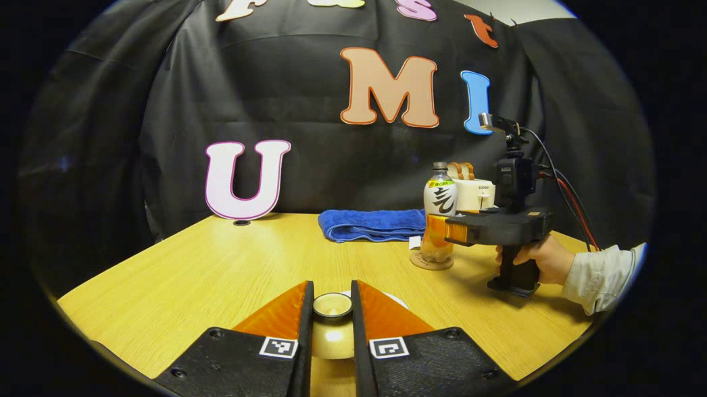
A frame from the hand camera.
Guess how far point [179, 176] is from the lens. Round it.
It's 56 cm away.
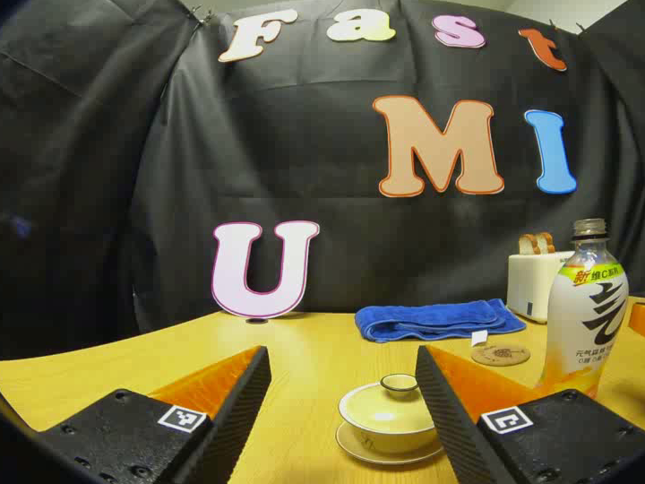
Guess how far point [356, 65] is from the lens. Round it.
It's 73 cm away.
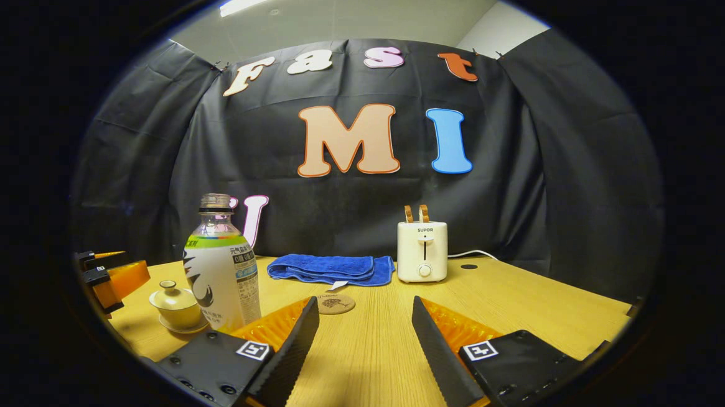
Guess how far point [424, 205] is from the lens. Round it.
It's 51 cm away.
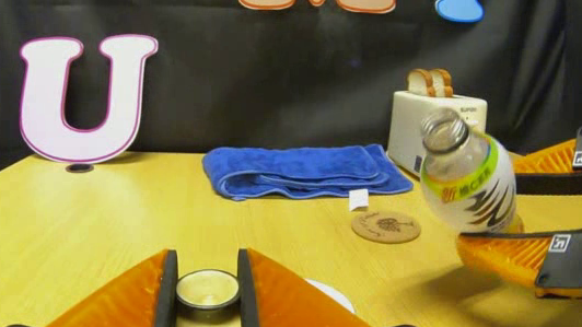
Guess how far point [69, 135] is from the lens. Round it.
It's 60 cm away.
